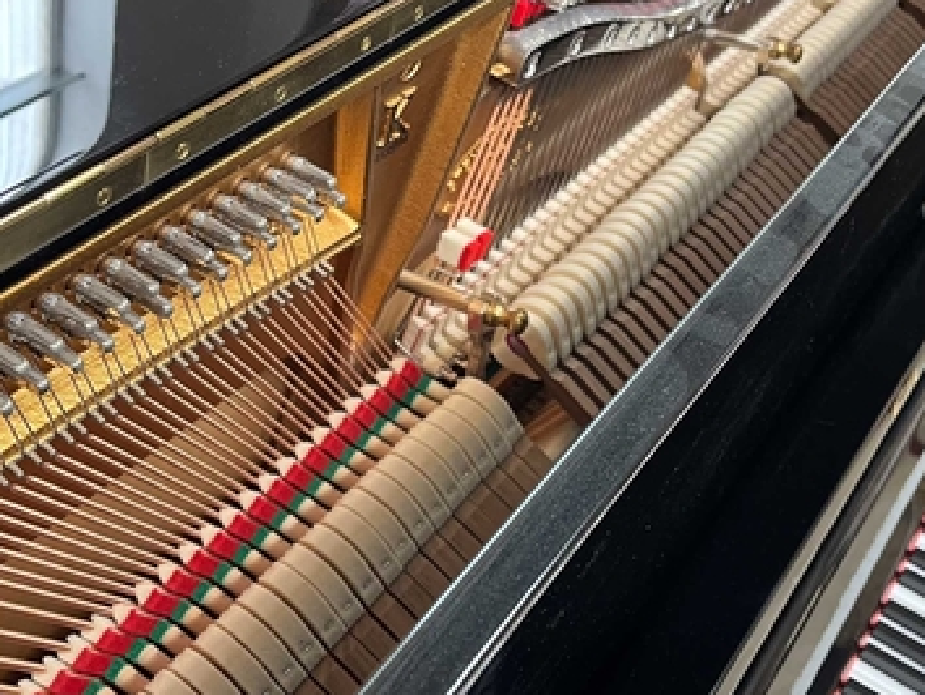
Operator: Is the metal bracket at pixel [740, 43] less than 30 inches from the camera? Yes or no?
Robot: no
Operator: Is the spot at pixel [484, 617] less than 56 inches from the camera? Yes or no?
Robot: yes
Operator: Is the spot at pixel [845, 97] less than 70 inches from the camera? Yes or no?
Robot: yes
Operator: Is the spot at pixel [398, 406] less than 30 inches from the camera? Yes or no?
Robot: no
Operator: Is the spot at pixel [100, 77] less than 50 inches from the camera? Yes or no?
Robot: yes
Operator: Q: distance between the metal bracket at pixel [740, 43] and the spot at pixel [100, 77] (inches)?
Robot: 25.1 inches
